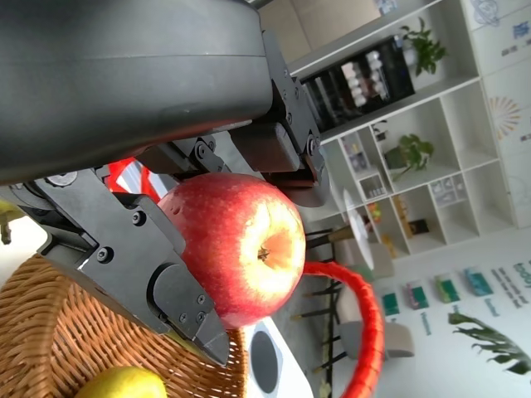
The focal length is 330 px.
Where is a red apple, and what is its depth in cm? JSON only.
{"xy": [241, 227], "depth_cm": 12.3}
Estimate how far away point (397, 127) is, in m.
3.440
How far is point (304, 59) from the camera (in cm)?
320.3
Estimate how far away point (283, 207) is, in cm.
14.5
